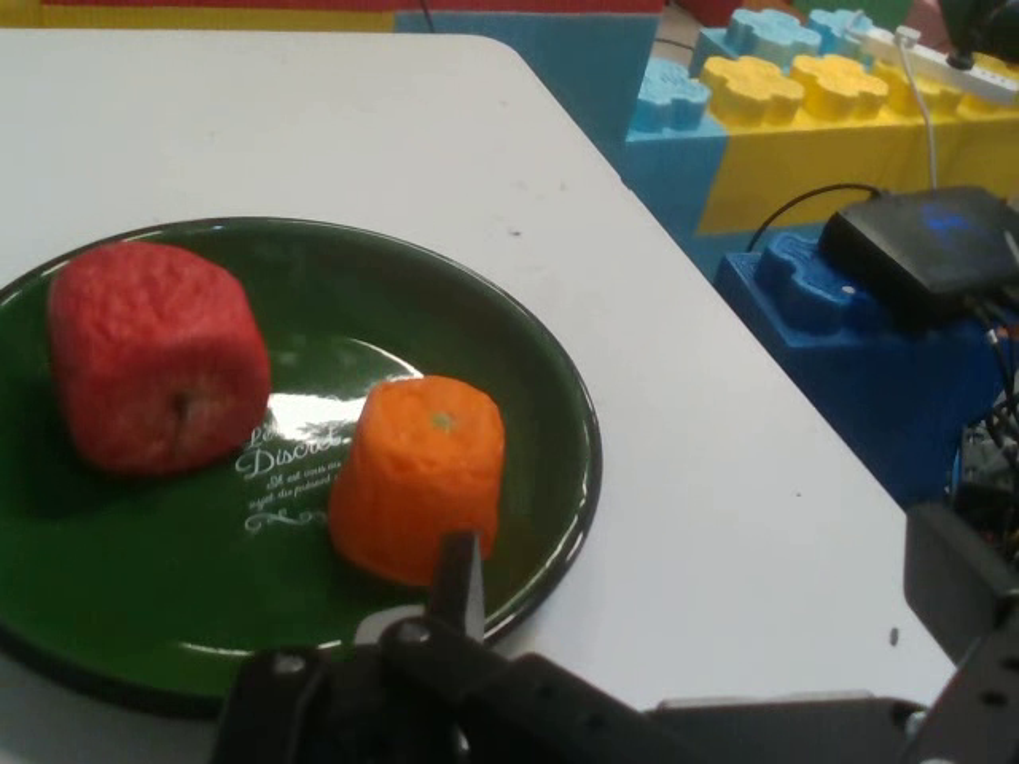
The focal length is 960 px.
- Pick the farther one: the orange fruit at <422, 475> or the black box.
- The black box
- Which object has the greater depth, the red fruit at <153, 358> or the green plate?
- The green plate
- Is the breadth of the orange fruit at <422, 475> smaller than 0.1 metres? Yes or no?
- Yes
